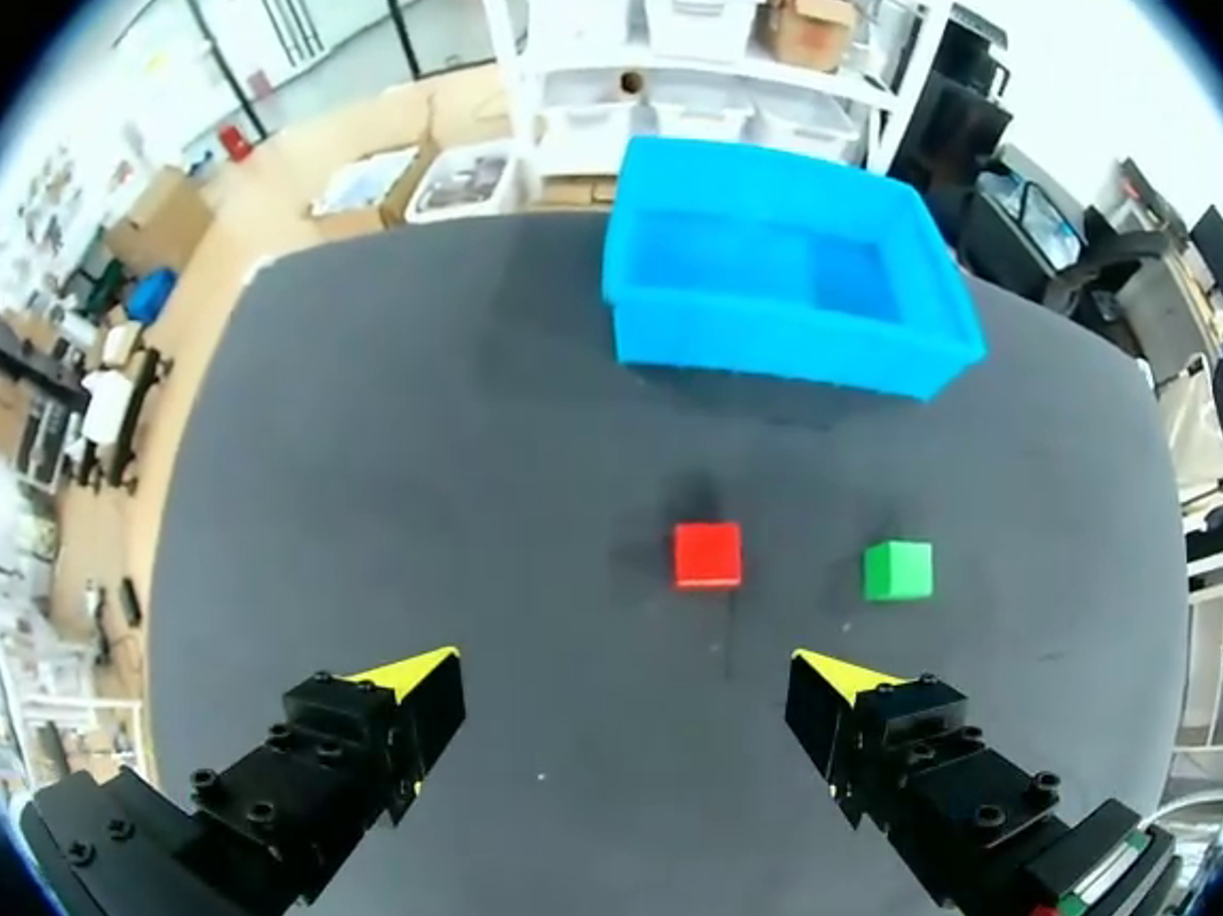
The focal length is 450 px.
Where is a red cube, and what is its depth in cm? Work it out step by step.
Location: (705, 554)
Opposite edges: (673, 556), (741, 556)
Size in the image = 741 − 673 = 68 px
Actual size ≈ 3.3 cm
Distance = focal length × actual size ÷ size in the image = 450 × 3.3 ÷ 68 = 21.8 cm
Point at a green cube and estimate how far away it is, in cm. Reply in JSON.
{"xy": [899, 571], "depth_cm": 20.6}
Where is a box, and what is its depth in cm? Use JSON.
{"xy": [790, 265], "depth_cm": 29.5}
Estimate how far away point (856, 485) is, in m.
0.25
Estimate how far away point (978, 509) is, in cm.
24.2
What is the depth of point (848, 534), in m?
0.24
